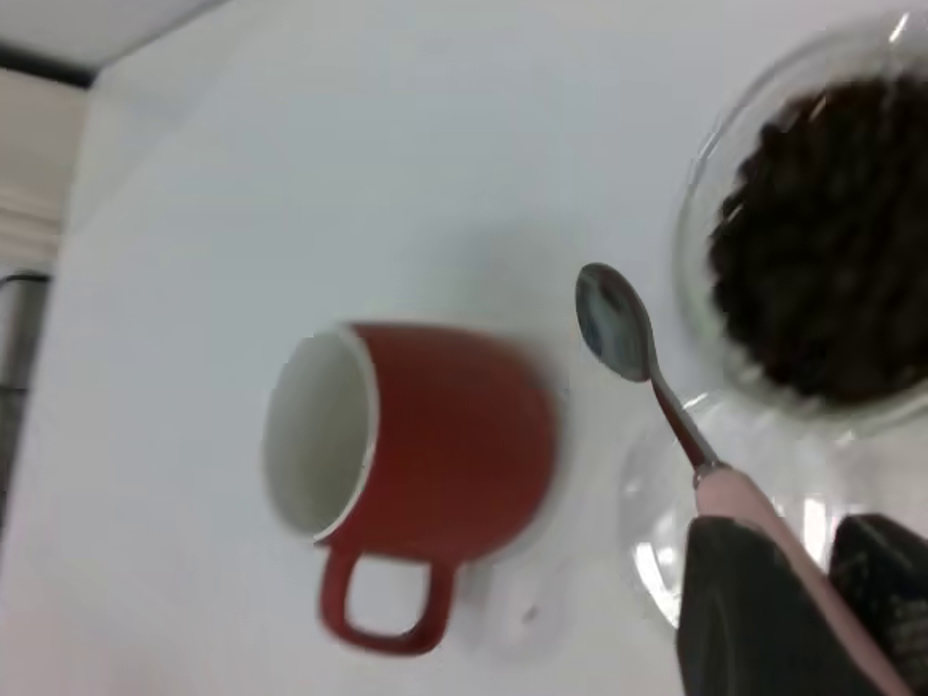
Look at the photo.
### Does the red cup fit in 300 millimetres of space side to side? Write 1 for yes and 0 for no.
1

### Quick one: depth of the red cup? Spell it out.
three hundred thirty millimetres

